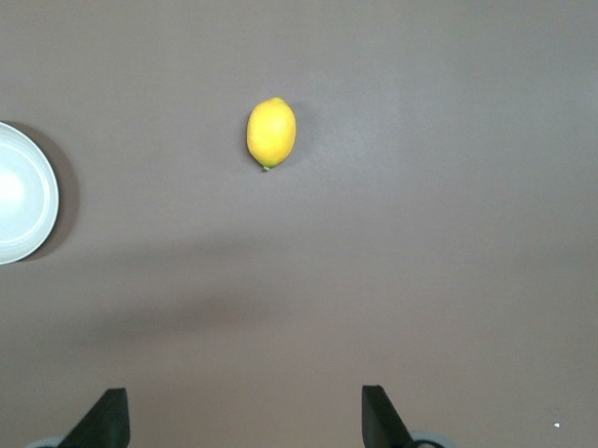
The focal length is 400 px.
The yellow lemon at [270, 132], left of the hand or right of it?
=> right
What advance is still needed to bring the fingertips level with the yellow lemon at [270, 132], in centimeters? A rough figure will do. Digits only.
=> 36
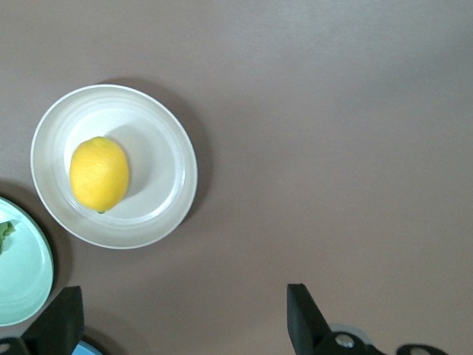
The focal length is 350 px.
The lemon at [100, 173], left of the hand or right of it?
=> left
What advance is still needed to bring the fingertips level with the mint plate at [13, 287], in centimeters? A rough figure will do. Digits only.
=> 30
